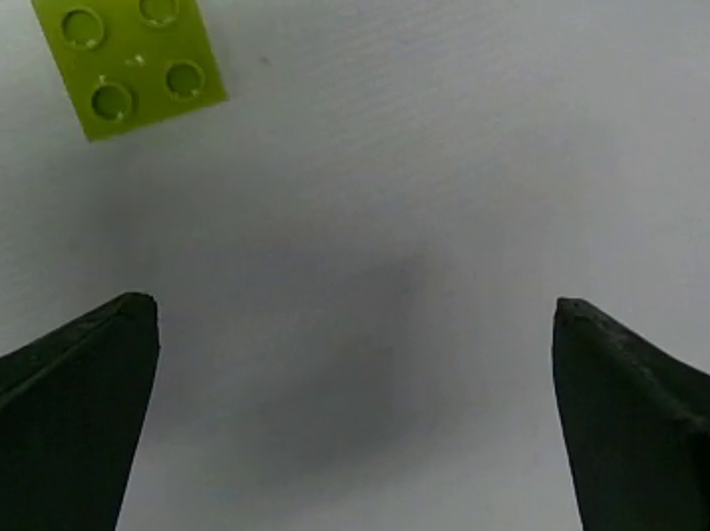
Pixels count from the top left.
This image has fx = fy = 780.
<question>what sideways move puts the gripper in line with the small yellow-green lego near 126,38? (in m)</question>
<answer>0.05 metres to the left</answer>
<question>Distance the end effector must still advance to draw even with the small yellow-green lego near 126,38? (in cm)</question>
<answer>6 centimetres</answer>
